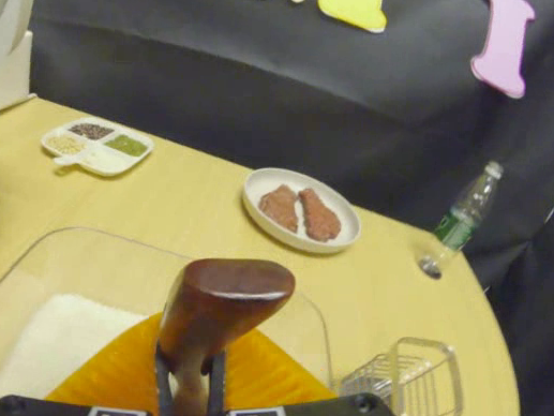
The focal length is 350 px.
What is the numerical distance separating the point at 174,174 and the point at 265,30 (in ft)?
1.200

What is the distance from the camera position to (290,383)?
0.311 ft

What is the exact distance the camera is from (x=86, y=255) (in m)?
0.311

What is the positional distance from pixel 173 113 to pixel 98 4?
31.6 centimetres

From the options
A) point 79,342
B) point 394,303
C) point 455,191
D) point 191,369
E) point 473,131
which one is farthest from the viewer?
point 455,191

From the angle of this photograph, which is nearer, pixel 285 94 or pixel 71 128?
pixel 71 128

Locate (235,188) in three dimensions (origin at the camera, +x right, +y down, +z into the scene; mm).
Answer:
(-66, -36, 549)

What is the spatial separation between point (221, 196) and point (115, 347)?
414mm

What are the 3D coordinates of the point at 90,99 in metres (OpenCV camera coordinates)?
(-0.384, -0.261, 0.616)

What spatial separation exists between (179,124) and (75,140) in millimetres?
242

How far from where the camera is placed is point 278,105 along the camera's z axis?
2.159ft

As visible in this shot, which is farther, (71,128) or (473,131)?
(473,131)

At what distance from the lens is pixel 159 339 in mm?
105

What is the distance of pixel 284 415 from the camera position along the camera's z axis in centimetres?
7.1

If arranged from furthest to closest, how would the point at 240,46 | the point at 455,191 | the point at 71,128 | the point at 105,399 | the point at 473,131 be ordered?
the point at 455,191 > the point at 473,131 > the point at 240,46 > the point at 71,128 > the point at 105,399

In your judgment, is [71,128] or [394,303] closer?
[394,303]

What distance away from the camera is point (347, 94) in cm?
65.3

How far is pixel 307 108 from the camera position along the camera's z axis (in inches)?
26.11

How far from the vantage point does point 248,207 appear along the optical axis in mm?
489

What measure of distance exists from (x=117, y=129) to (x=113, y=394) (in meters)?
0.574

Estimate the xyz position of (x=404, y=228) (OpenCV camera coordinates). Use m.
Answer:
(0.256, 0.050, 0.654)

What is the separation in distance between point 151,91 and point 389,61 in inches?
19.51

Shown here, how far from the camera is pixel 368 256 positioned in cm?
51.8
